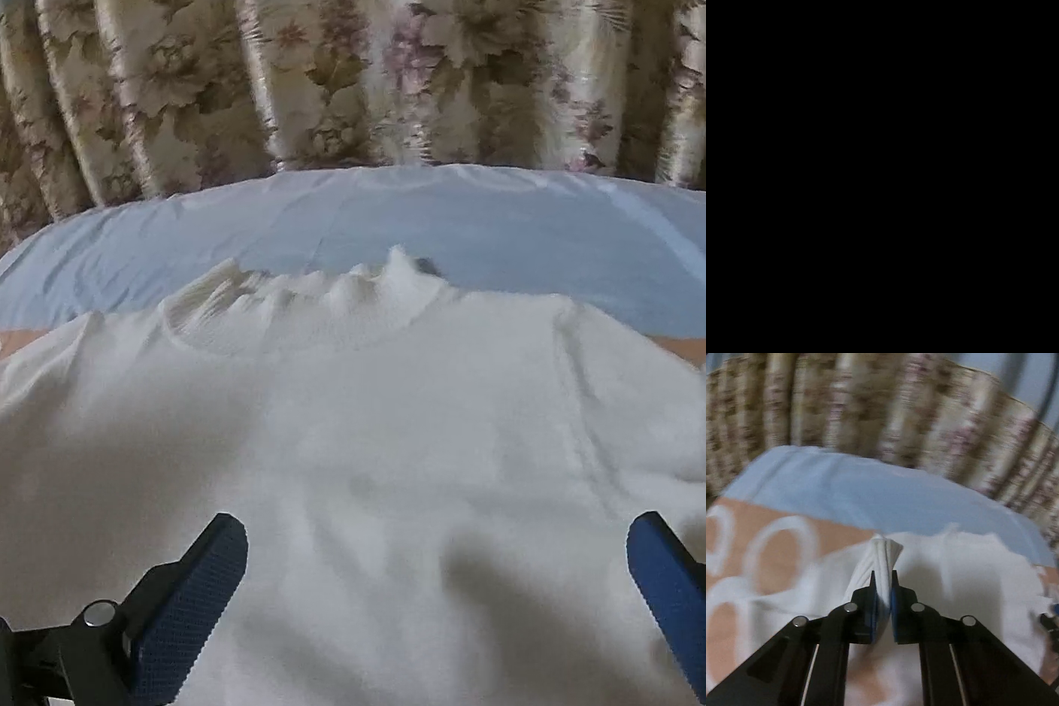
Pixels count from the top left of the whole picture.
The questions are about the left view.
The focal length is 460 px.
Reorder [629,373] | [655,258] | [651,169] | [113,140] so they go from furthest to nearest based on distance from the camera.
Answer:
[113,140]
[651,169]
[655,258]
[629,373]

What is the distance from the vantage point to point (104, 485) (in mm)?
206

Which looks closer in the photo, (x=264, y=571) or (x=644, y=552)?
(x=644, y=552)

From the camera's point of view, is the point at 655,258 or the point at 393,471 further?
the point at 655,258

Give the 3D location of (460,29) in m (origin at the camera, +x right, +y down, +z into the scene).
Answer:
(0.110, -0.393, 0.449)

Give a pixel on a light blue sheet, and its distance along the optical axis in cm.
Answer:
(508,223), 33.1 cm

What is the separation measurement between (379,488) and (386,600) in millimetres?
47

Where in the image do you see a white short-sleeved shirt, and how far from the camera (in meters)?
(431,448), 0.188 meters

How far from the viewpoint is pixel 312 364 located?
241mm

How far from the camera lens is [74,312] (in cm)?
35.7

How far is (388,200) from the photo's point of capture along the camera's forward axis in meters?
0.39

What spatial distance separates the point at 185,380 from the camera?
252mm

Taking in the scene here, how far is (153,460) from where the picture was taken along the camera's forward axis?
0.21m

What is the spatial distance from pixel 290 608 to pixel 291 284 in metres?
0.21

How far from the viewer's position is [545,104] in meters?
0.52

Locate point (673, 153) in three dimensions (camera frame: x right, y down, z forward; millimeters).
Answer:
(399, -272, 455)

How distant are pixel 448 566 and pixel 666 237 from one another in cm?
29.5

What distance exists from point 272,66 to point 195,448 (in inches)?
22.12

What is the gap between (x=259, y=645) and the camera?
0.453 ft
